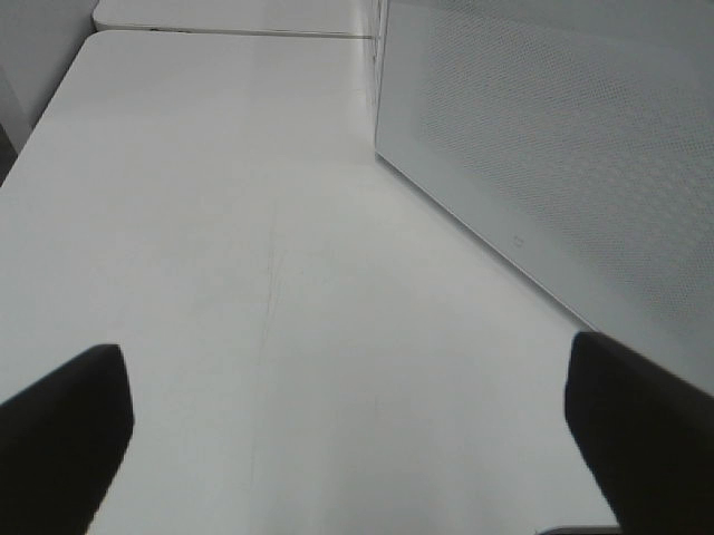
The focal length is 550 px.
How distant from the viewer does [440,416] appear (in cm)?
38.3

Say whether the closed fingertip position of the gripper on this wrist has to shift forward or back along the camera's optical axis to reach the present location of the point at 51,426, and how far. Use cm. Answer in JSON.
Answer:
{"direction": "back", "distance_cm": 2.9}

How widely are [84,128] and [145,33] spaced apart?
0.692 feet

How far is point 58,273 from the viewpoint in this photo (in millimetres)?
456

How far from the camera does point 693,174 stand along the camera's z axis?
12.30 inches

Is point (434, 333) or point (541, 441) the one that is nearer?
point (541, 441)

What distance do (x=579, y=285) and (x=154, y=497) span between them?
1.081ft

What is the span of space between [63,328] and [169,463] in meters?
0.143

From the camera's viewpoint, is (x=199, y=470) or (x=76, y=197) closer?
(x=199, y=470)

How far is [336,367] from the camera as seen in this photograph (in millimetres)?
407

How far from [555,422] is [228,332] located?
24.5 centimetres

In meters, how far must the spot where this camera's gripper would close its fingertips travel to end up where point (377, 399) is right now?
0.281

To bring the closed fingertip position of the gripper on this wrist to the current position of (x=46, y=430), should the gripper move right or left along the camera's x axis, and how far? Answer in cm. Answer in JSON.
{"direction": "left", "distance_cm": 5.0}

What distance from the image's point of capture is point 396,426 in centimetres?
37.7

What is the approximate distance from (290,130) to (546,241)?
0.305 m

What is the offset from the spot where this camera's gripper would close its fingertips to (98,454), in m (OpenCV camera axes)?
(-0.049, 0.009, -0.015)

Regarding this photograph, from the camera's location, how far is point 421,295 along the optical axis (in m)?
0.454

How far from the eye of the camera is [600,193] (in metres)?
0.368

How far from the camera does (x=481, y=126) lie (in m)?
0.434

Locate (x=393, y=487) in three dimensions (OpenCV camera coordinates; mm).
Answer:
(24, 154, 350)

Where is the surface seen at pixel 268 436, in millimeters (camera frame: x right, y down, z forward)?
(-58, 129, 369)

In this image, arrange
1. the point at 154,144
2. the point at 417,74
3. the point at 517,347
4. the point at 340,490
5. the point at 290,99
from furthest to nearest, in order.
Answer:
the point at 290,99, the point at 154,144, the point at 417,74, the point at 517,347, the point at 340,490

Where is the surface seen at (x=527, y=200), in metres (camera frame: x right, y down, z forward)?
(0.133, -0.033, 0.426)

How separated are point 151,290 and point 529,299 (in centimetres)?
30.9

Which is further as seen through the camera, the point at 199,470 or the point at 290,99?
the point at 290,99

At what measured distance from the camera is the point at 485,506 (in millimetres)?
344

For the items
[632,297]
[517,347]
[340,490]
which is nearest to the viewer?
[340,490]
